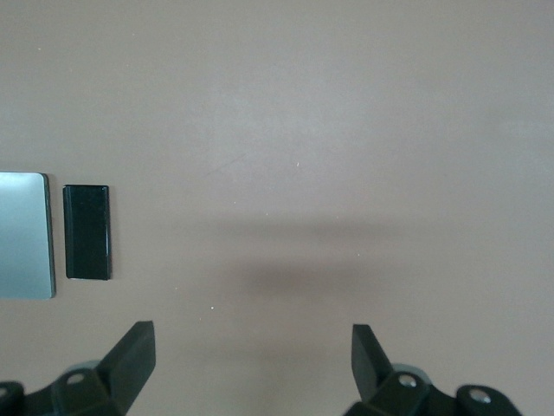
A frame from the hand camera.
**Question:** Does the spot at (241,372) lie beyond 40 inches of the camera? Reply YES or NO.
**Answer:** NO.

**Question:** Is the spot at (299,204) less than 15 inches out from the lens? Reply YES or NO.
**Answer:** NO.

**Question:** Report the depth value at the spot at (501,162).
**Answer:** About 20.5 inches.

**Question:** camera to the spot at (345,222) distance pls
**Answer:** About 21.2 inches.

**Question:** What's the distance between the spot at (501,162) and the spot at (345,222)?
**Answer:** About 10.3 inches.

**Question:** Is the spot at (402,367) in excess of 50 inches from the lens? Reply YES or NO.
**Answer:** NO.

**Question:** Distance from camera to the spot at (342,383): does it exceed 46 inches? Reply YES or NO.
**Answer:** NO.

